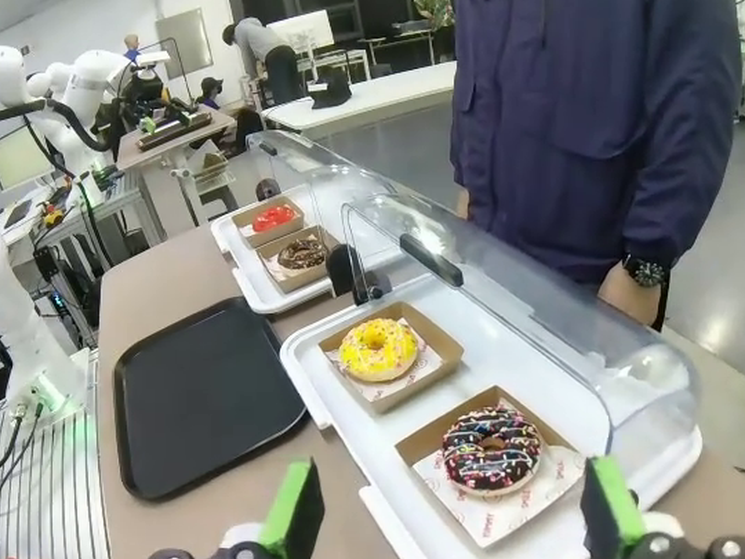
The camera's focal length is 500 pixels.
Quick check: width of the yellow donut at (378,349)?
9.5 cm

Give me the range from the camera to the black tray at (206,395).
61.7 cm

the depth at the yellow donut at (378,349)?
58.8 cm

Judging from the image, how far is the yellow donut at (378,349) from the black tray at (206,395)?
25.1 cm

